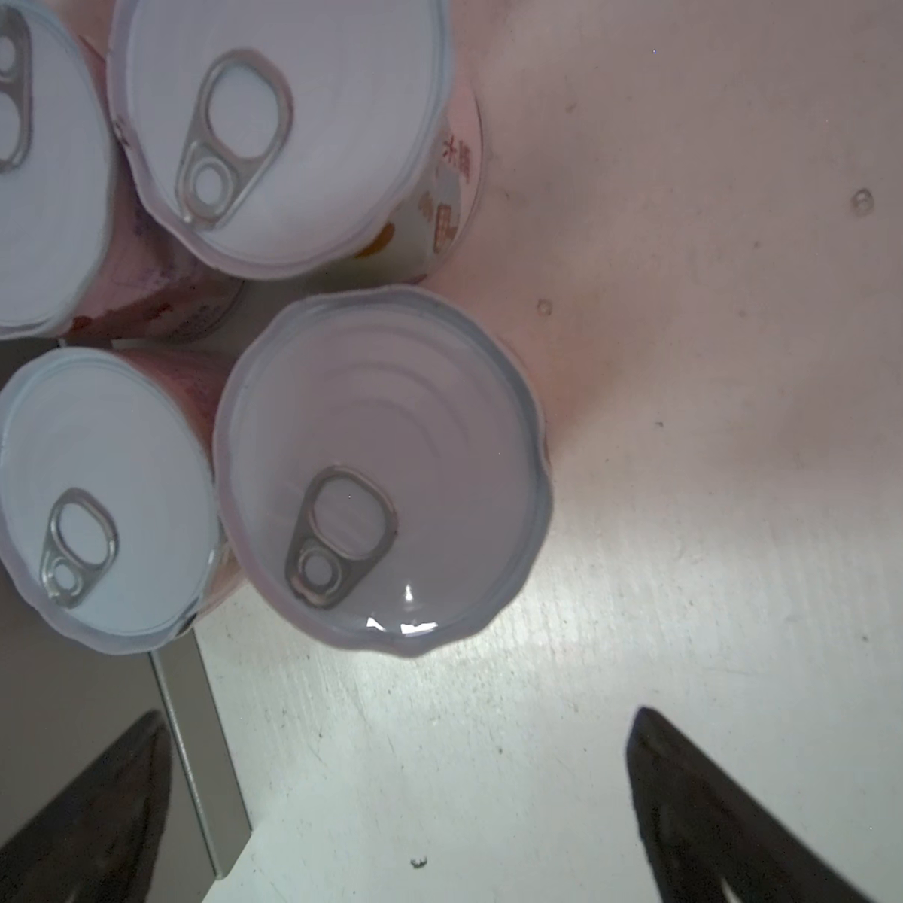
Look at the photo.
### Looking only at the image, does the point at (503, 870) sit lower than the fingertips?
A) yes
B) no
A

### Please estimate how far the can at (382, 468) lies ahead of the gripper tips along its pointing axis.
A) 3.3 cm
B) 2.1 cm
A

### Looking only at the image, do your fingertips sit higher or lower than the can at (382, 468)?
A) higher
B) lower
B

